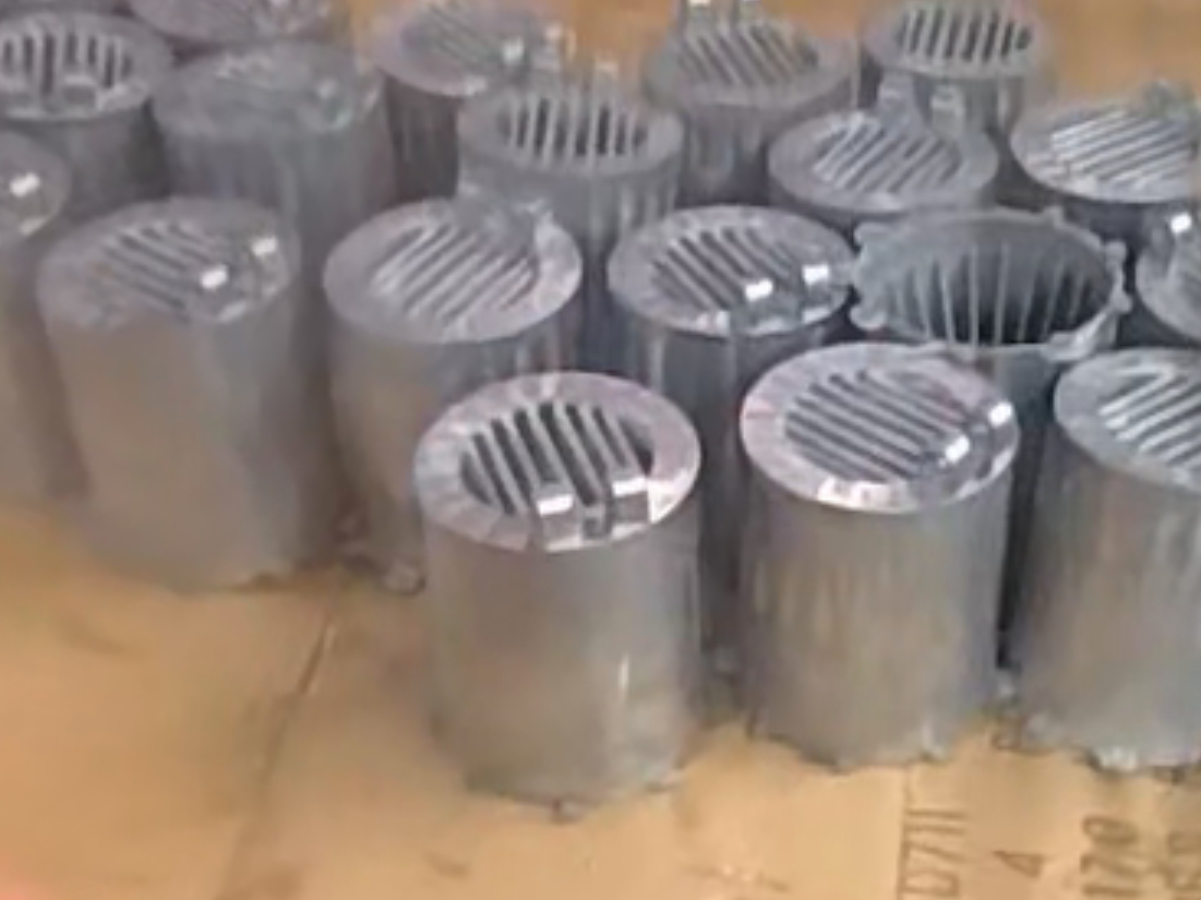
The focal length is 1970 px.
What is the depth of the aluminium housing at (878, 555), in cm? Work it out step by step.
Edges: (878, 343), (878, 766)
Real size ≈ 14.3 cm
Apparent size = 766 - 343 = 423 px
Depth = focal length · real size / apparent size = 1970 · 14.3 / 423 = 66.6 cm
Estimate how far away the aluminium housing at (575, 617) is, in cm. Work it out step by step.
Edges: (553, 372), (567, 809)
Real size ≈ 14.3 cm
Apparent size = √((567 - 553)² + (809 - 372)²) = 437 px
Depth = focal length · real size / apparent size = 1970 · 14.3 / 437 = 64.5 cm
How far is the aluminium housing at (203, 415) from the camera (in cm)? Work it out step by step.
Edges: (186, 196), (186, 589)
Real size ≈ 14.3 cm
Apparent size = 589 - 196 = 393 px
Depth = focal length · real size / apparent size = 1970 · 14.3 / 393 = 71.7 cm
